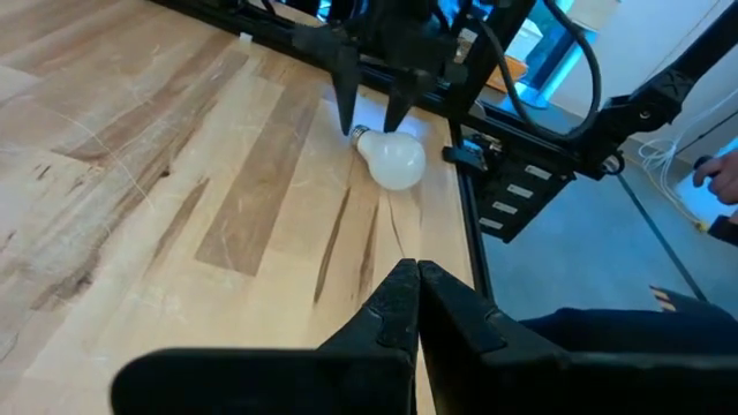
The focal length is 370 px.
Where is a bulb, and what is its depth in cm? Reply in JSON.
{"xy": [392, 158], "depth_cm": 39.9}
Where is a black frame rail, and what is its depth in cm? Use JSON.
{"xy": [473, 218], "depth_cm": 44.2}
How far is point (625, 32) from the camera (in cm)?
247.3
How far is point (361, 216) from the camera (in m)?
0.37
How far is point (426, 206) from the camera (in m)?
0.42
